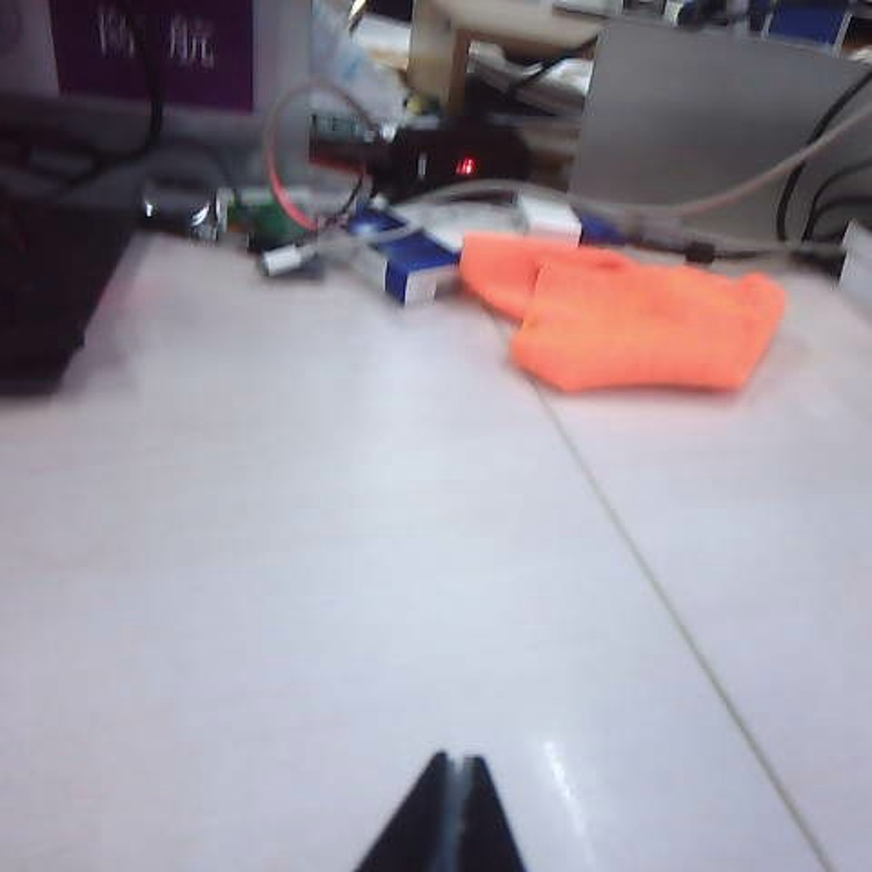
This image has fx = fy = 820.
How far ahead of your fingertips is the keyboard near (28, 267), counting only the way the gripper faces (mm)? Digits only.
305

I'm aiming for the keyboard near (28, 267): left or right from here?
left

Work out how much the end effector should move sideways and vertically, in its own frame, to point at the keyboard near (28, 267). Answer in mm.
left by 229, down by 37

